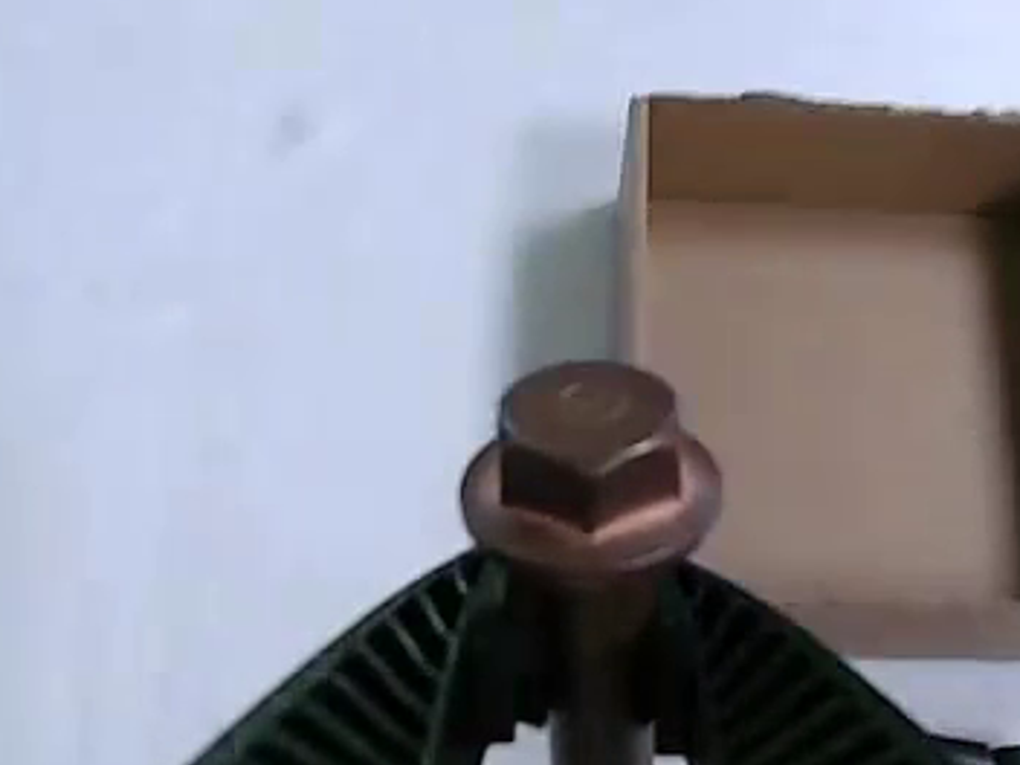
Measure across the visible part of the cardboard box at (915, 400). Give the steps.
True span ≈ 17.1 cm
Endpoints: (915, 114), (915, 653)
Span in pixels = 653 − 114 = 539 px
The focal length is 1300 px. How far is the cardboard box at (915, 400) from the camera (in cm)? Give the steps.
Depth = focal length × true span ÷ span in pixels = 1300 × 17.1 ÷ 539 = 41.2 cm
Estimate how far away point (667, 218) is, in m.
0.457
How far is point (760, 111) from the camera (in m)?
0.417
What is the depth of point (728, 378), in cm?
42.9
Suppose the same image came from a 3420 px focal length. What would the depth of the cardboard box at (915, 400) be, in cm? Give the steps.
Depth = focal length × true span ÷ span in pixels = 3420 × 17.1 ÷ 539 = 108.5 cm
